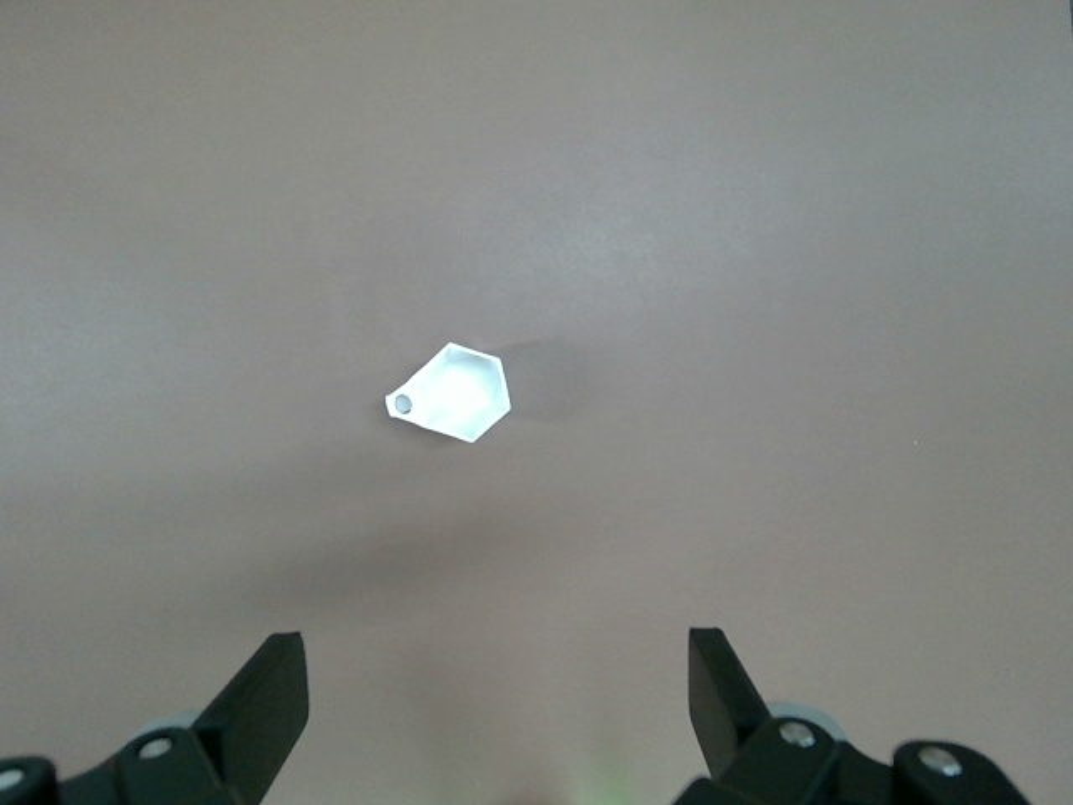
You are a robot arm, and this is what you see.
- the white faceted cup seen at (453, 394) aperture needed: 10 cm
